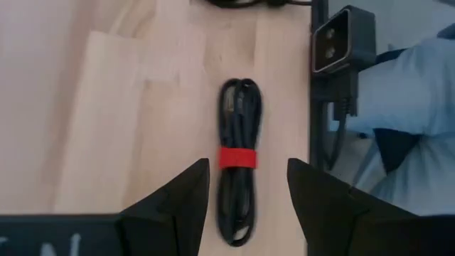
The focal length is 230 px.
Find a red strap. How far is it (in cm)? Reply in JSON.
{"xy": [236, 157], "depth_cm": 16.4}
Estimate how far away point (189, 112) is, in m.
0.19
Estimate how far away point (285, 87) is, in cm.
21.2
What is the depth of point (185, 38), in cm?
19.6
